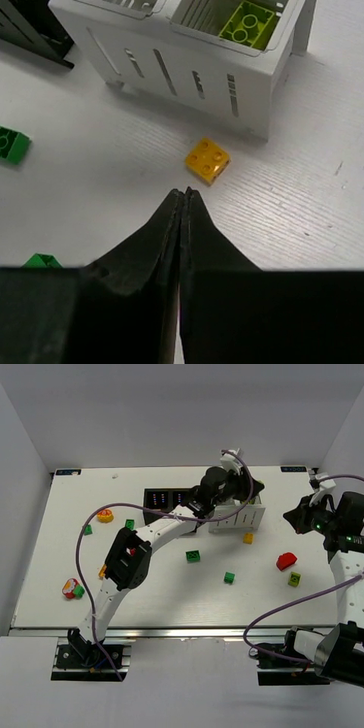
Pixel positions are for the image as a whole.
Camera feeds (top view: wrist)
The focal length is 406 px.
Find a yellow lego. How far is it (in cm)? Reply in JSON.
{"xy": [210, 160], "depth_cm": 37.6}
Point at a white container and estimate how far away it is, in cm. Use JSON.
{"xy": [213, 81], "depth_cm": 32.1}
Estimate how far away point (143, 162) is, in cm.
40.5
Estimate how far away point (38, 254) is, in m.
0.364
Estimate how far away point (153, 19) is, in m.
0.298
